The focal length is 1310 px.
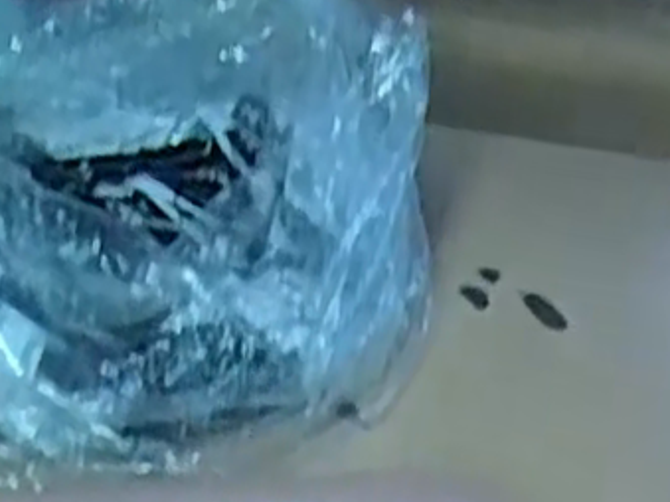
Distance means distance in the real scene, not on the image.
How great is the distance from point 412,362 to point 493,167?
178 mm

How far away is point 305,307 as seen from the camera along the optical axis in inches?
20.94

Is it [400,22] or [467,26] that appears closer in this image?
[400,22]

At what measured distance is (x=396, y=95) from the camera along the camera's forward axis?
52.1cm

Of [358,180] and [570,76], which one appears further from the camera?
[570,76]

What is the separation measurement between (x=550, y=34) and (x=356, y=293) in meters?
0.351

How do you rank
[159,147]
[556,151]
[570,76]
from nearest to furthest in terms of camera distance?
[159,147] < [556,151] < [570,76]

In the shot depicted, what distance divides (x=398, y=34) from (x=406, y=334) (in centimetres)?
12.0

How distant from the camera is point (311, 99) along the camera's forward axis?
0.561m

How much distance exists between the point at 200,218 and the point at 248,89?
6.4 cm

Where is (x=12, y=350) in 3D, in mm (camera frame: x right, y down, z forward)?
(-124, 38, 498)

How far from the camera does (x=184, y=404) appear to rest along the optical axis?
1.515 ft

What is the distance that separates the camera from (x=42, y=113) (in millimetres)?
574

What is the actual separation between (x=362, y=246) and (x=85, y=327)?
0.122 meters

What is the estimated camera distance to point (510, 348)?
528mm

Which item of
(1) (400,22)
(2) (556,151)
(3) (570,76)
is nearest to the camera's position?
(1) (400,22)

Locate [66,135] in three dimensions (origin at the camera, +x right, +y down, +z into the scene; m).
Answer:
(-0.120, -0.052, 0.580)

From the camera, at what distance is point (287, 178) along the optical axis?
0.562 meters

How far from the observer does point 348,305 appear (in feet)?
1.754

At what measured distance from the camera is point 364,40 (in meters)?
0.532

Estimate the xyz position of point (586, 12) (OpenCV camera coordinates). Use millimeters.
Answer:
(160, -151, 839)

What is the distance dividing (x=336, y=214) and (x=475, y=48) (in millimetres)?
316
